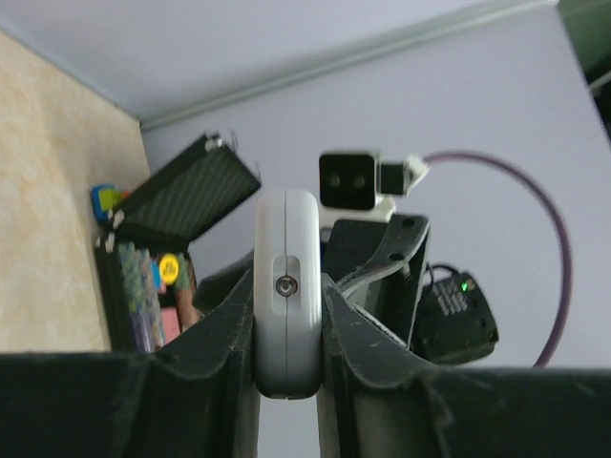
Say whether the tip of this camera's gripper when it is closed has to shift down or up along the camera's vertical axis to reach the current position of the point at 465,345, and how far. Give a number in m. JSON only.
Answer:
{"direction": "down", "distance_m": 0.062}

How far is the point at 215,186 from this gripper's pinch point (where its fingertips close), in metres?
0.59

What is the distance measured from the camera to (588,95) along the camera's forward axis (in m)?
0.86

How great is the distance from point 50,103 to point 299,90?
0.51 m

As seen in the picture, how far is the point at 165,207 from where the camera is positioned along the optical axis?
2.171 feet

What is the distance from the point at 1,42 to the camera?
0.52 meters

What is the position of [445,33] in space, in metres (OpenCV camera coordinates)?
(0.298, -0.419, 0.892)

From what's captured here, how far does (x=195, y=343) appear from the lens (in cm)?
8.2

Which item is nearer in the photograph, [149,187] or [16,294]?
[16,294]

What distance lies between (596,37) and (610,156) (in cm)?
144.6

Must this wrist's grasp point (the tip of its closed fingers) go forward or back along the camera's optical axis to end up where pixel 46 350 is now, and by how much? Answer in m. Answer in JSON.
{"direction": "forward", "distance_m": 0.307}

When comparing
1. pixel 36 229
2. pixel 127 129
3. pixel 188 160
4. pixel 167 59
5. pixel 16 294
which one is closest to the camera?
pixel 16 294

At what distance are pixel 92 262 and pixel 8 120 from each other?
0.700ft

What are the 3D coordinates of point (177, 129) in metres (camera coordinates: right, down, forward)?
(-0.297, -0.230, 0.936)

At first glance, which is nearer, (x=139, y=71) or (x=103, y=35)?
(x=103, y=35)

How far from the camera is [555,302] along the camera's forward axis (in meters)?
0.84

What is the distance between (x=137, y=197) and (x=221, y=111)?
415mm

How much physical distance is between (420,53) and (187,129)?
0.54 metres

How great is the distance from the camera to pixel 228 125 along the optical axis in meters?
0.93

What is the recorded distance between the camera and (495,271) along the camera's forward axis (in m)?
0.85

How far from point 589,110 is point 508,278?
1.256 feet

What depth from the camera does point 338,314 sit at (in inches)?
4.08

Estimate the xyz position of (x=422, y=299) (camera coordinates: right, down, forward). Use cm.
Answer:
(8.4, 5.1, 30.3)

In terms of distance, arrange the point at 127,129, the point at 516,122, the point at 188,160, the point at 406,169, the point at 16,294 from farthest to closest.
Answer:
the point at 516,122, the point at 127,129, the point at 188,160, the point at 16,294, the point at 406,169

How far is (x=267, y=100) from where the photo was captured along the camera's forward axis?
3.048ft

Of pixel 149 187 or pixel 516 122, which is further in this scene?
pixel 516 122

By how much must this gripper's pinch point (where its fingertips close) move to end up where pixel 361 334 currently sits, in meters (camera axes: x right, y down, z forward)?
(0.019, 0.004, -0.059)
